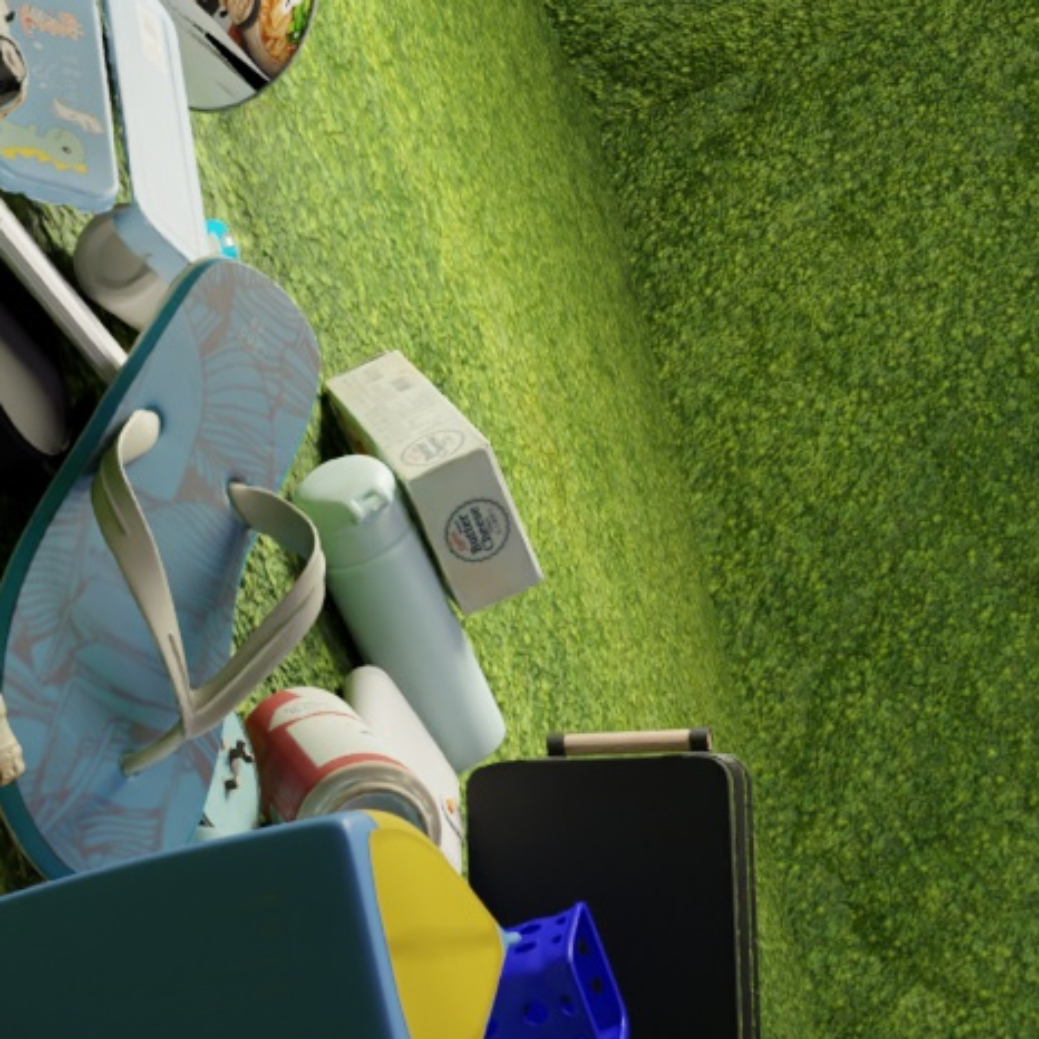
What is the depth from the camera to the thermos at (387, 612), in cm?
126.8
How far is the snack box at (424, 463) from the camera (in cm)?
132.0
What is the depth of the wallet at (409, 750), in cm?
123.4
